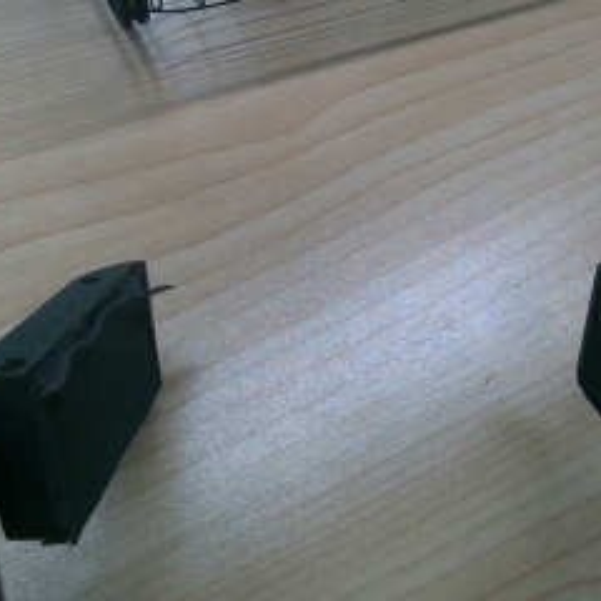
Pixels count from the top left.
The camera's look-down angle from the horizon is 62°.
